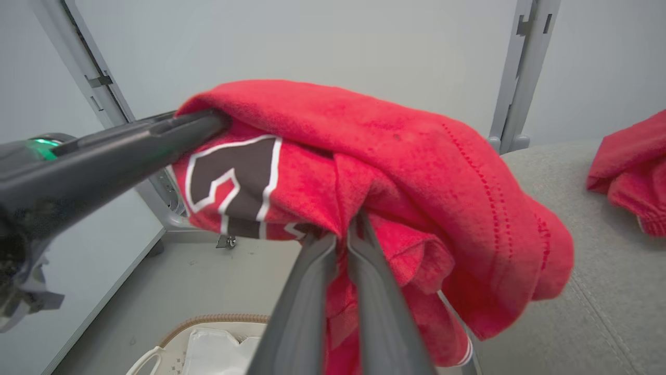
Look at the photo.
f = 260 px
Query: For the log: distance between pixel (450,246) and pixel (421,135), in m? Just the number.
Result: 0.05
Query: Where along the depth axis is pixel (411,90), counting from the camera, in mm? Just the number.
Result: 596
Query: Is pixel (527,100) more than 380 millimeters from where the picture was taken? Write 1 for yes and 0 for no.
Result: 1
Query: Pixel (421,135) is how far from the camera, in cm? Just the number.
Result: 10
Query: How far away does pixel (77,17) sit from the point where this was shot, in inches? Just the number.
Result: 22
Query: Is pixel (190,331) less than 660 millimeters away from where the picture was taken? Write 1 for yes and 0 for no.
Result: 1
